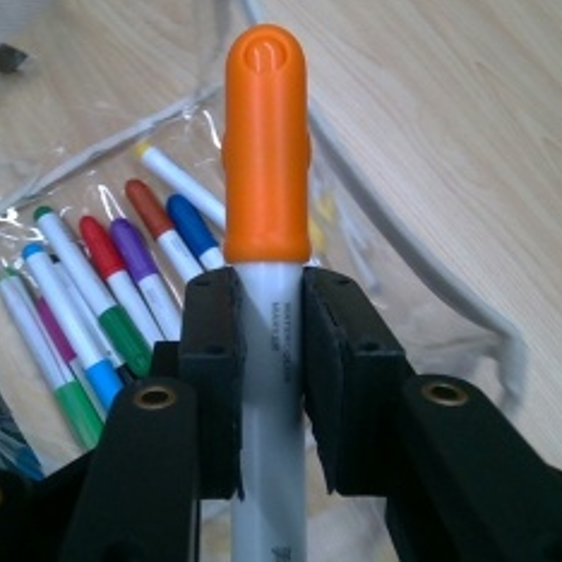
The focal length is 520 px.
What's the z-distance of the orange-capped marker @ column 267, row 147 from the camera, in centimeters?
10.6 cm
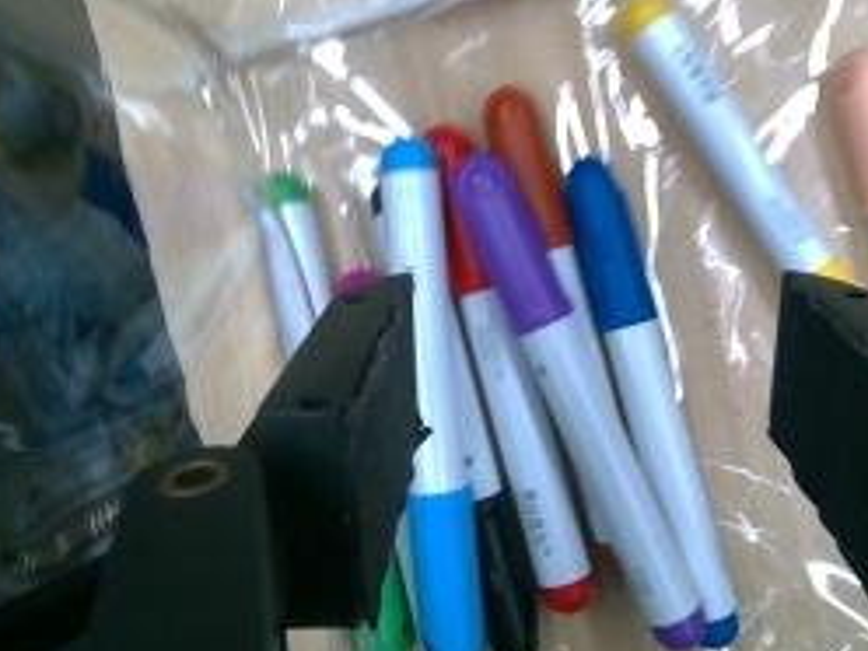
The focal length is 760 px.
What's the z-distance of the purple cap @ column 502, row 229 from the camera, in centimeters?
19.6 cm
